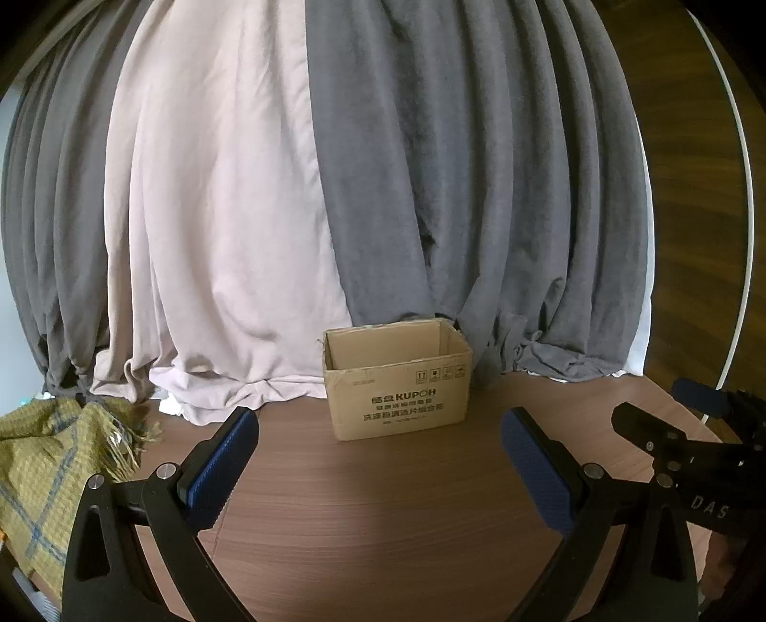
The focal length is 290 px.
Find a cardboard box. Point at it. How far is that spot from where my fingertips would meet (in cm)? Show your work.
Where the fingertips would meet: at (378, 400), depth ≈ 13.1 cm
Cardboard box: at (402, 376), depth ≈ 43.5 cm
Ahead = object depth - fingertip depth = 43.5 - 13.1 = 30.4 cm
Right of the fingertips ≈ 3.5 cm
Down from the fingertips ≈ 4.4 cm
Straight-line distance = √(ahead² + right² + down²) = √(30.4² + 3.5² + 4.4²) = 30.9 cm
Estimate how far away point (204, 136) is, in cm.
36.3
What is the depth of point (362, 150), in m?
0.42
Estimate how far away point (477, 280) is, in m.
0.48
